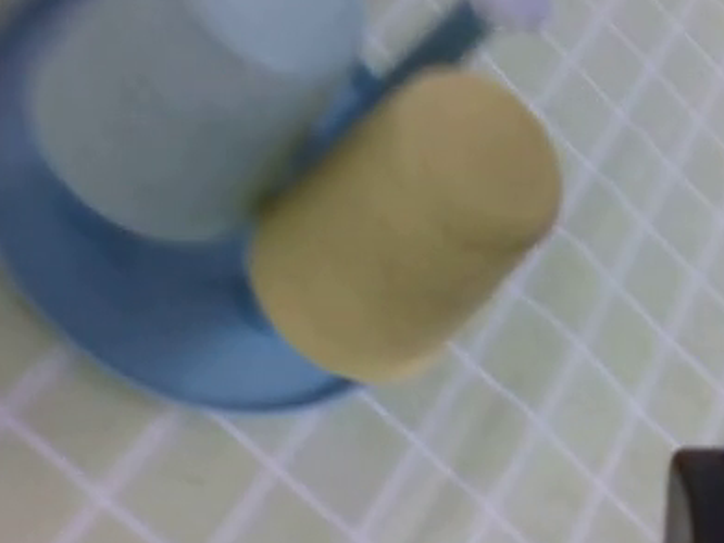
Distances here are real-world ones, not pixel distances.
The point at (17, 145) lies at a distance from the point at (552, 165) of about 20.9 cm.
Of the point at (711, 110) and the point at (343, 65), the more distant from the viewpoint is the point at (711, 110).
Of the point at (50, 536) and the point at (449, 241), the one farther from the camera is the point at (50, 536).
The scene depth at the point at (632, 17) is 64.1 cm.
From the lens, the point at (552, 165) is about 33.2 cm away.
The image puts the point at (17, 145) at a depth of 43.0 cm.
